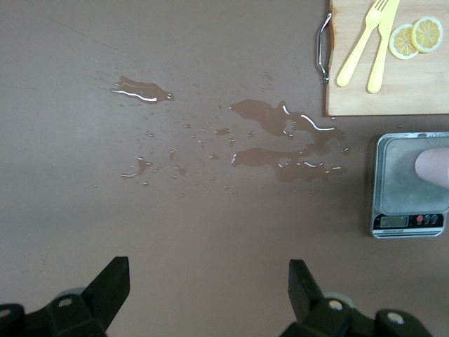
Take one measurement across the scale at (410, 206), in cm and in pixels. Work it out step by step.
Real size ~ 20.2 cm
Edge pixels: (410, 133), (410, 236)
Size in pixels = 236 - 133 = 103 px
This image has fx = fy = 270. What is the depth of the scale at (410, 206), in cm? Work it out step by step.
Depth = focal length * real size / size in pixels = 270 * 20.2 / 103 = 53.0 cm
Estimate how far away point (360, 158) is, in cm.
52.2
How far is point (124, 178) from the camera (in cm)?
51.5
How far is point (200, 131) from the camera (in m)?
0.504
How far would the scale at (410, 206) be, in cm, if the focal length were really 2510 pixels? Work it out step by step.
Depth = focal length * real size / size in pixels = 2510 * 20.2 / 103 = 492.3 cm
